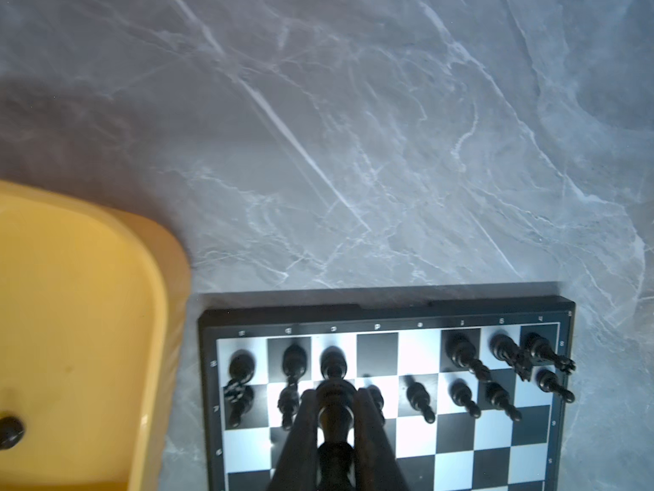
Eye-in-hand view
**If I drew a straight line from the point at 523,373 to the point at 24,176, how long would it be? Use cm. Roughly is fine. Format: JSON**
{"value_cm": 35}

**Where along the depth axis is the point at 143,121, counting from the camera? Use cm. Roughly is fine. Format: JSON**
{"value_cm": 19}

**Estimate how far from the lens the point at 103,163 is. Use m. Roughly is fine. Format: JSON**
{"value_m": 0.20}

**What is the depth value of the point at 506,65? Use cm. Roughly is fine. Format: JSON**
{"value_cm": 20}

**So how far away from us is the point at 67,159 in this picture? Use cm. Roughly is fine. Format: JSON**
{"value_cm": 20}

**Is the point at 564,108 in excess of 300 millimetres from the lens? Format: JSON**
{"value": false}

